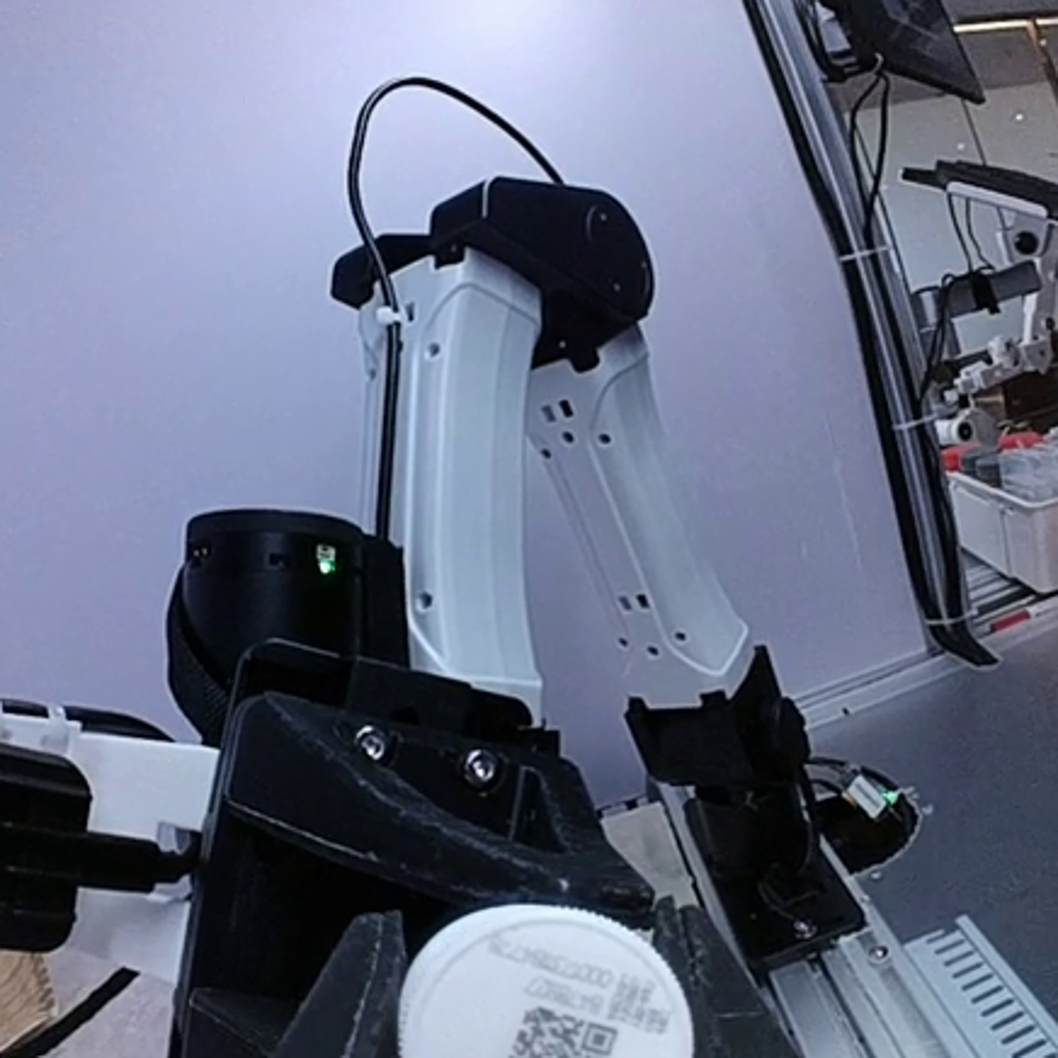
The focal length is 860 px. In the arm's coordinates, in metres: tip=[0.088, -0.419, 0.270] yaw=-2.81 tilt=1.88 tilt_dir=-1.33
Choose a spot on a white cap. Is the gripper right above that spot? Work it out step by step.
White cap: at (539, 1005)
Going straight down, the gripper lands: below the image
Error right in the image ≈ 0.004 m
Error up in the image ≈ -0.026 m (as if seen from straight overhead; perspective puts the point's pixel above the landing spot)
Image right, in the arm's axes = (cos(yaw), sin(yaw)) = (cos(-2.81), sin(-2.81)) = (-0.946, -0.326)
Image up, in the arm's axes = (-sin(yaw), cos(yaw)) = (0.326, -0.946)
Move = error right × image right + error up × image up = 0.004 × (-0.946, -0.326) + (-0.026) × (0.326, -0.946) = (-0.012, 0.023) m
Target = tip + move = (0.088, -0.419) + (-0.012, 0.023) = (0.076, -0.396) m
Distance to move = √((-0.012)² + 0.023²) = 0.026 m
Lined up (within 0.02 m)? 0.026 ≥ 0.02, so no
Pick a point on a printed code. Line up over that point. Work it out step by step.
Printed code: at (559, 1054)
Going straight down, the gripper lands: below the image
Error right in the image ≈ 0.005 m
Error up in the image ≈ -0.029 m (as if seen from straight overhead; perspective puts the point's pixel above the landing spot)
Image right, in the arm's axes = (cos(yaw), sin(yaw)) = (cos(-2.81), sin(-2.81)) = (-0.946, -0.326)
Image up, in the arm's axes = (-sin(yaw), cos(yaw)) = (0.326, -0.946)
Move = error right × image right + error up × image up = 0.005 × (-0.946, -0.326) + (-0.029) × (0.326, -0.946) = (-0.014, 0.026) m
Target = tip + move = (0.088, -0.419) + (-0.014, 0.026) = (0.074, -0.393) m
Distance to move = √((-0.014)² + 0.026²) = 0.030 m
Lined up before moving (within 0.02 m)? 0.030 ≥ 0.02, so no
